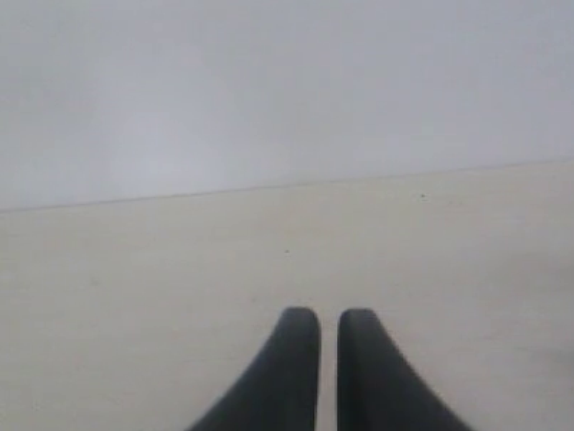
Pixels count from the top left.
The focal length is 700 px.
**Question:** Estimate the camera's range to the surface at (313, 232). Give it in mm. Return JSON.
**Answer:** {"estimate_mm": 609}

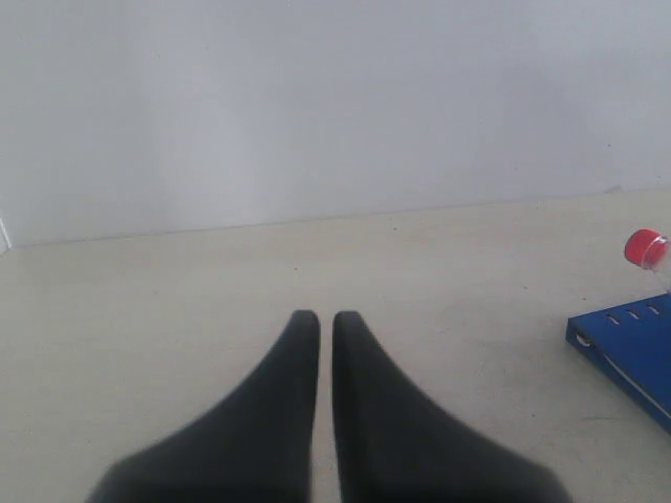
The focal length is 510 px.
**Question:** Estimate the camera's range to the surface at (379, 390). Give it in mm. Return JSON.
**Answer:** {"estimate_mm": 80}

